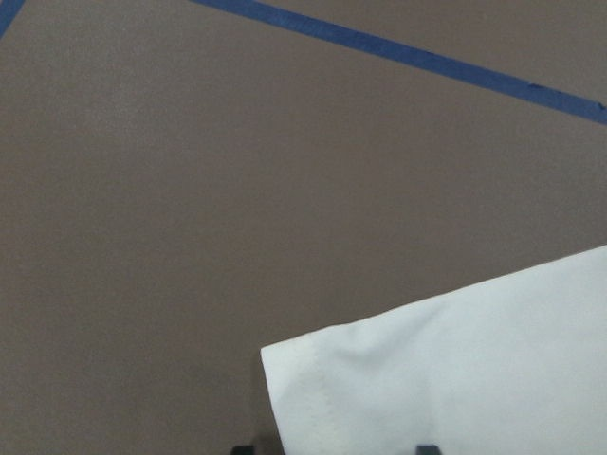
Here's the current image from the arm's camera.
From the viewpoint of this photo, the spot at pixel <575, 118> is 18.9 centimeters away.
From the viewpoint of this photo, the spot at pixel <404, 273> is 17.0 centimeters away.
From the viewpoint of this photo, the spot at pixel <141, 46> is 19.8 centimeters away.
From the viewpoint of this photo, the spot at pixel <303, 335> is 16.3 centimeters away.
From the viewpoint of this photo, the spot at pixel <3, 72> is 19.4 centimeters away.
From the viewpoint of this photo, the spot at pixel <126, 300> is 16.7 centimeters away.
